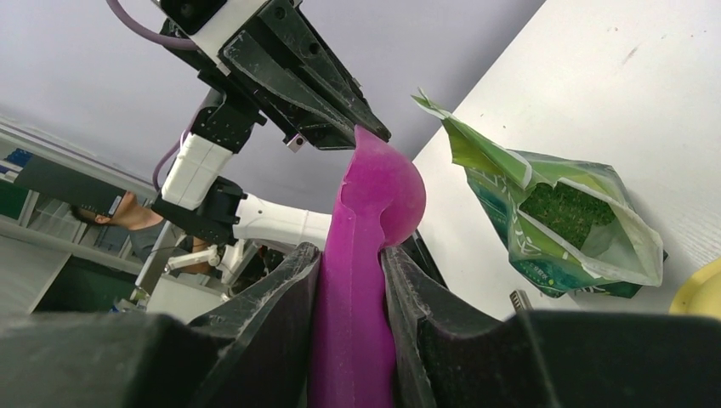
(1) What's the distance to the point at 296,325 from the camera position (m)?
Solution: 0.085 m
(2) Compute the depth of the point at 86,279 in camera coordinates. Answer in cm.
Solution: 298.9 cm
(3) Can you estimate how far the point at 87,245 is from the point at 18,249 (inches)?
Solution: 17.3 in
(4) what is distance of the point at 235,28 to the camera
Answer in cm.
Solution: 26.4 cm
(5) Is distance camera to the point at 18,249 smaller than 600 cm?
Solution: yes
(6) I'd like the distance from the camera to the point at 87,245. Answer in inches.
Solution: 115.1 in
